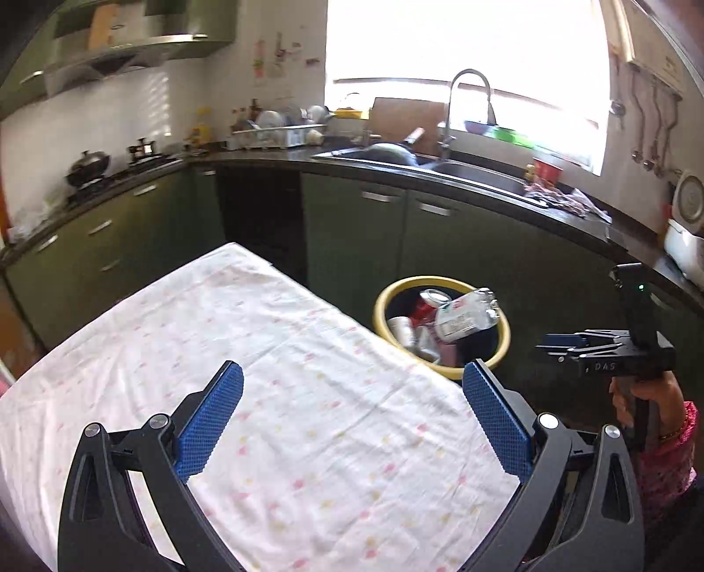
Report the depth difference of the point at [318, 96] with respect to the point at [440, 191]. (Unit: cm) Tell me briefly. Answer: 55.4 cm more distance.
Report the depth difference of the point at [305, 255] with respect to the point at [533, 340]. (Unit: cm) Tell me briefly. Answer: 39.4 cm more distance.
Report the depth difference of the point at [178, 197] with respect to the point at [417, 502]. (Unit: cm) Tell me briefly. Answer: 109.7 cm more distance.
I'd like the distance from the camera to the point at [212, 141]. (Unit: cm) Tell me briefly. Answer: Around 166.8 cm.
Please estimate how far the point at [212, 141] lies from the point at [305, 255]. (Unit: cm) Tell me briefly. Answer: Estimated: 143.9 cm.
